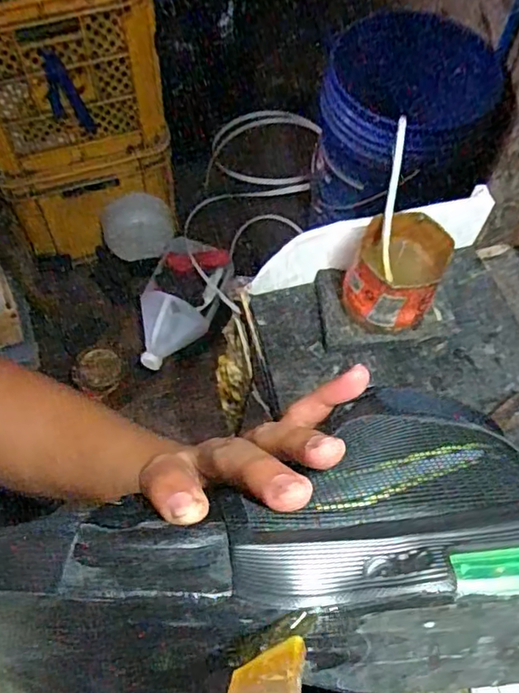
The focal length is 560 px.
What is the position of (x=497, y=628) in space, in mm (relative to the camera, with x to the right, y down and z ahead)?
(85, 100, 189)

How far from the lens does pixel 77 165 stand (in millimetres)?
1166

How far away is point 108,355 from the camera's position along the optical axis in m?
1.11

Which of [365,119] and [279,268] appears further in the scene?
[365,119]

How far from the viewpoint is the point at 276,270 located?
0.57m

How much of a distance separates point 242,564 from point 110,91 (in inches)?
42.71

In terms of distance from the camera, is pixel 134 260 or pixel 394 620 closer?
pixel 394 620

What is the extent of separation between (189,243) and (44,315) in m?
0.35

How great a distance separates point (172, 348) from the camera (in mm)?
1127

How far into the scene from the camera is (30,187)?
1.18m

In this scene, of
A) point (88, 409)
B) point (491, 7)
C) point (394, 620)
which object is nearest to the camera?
point (394, 620)

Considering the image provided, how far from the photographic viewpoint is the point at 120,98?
3.622 ft

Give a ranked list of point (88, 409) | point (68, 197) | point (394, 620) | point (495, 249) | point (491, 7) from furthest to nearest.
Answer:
1. point (68, 197)
2. point (491, 7)
3. point (495, 249)
4. point (88, 409)
5. point (394, 620)

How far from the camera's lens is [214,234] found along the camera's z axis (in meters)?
1.33

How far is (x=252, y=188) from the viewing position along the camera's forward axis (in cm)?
137.0

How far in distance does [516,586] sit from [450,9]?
1.10 meters

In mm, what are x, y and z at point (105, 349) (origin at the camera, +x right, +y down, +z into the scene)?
(-310, 11, 1116)

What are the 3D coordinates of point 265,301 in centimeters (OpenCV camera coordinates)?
(0.4, -4.2, 58.7)

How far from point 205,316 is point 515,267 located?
0.66 m

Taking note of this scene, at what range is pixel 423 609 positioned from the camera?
0.18m

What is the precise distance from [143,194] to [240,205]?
22.3 cm

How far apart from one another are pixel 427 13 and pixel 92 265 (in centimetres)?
79.9

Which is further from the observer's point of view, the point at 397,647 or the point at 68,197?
the point at 68,197
